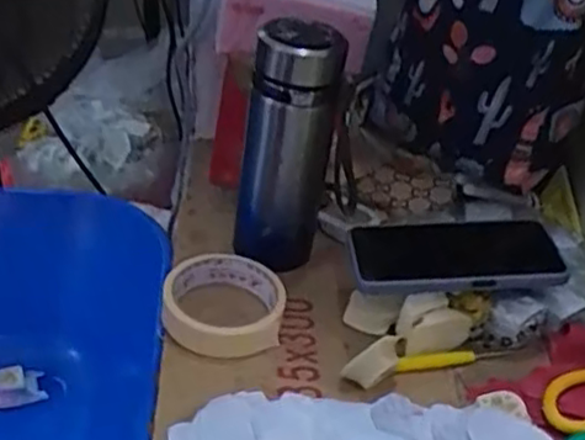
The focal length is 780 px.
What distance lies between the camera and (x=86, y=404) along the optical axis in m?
0.835

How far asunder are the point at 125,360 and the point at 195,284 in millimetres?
255

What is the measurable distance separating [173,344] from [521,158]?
307mm

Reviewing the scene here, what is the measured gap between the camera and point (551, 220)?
73.6 centimetres

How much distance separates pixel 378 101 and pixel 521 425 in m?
0.294

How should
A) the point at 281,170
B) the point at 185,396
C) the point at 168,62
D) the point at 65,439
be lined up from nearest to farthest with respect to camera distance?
the point at 185,396, the point at 281,170, the point at 65,439, the point at 168,62

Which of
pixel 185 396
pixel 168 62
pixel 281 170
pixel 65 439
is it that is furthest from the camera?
pixel 168 62

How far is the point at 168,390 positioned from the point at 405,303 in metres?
0.184

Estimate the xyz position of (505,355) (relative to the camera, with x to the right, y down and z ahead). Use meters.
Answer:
(0.167, 0.106, 0.603)

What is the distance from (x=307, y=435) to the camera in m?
0.479

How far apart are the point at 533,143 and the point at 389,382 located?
0.720 ft

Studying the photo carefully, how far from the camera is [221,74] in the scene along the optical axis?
75.4 cm

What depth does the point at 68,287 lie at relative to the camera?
2.854 feet

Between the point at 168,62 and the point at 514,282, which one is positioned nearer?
the point at 514,282

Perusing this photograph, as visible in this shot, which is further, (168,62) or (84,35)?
(168,62)

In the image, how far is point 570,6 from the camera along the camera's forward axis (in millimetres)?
542

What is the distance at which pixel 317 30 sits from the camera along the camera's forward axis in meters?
0.580

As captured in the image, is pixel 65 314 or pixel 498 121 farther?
pixel 65 314

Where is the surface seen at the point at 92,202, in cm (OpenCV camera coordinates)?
(-20.7, -1.8, 82.6)

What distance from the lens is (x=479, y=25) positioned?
545 millimetres

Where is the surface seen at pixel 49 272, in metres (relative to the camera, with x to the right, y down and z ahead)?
(-0.264, 0.058, 0.865)

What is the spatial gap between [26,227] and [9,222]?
20 mm

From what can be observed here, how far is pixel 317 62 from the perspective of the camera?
0.569m
